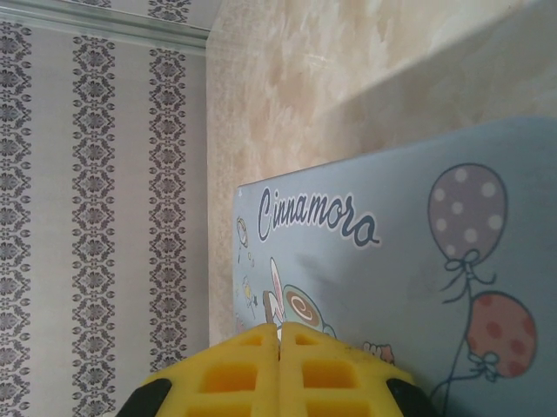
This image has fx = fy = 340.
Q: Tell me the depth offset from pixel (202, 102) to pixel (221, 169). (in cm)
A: -17.2 centimeters
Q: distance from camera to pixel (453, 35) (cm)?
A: 14.7 centimeters
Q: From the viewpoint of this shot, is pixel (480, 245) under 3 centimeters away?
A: no
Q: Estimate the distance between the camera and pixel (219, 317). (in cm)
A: 56.3 centimeters
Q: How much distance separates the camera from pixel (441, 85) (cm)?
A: 15.3 centimeters
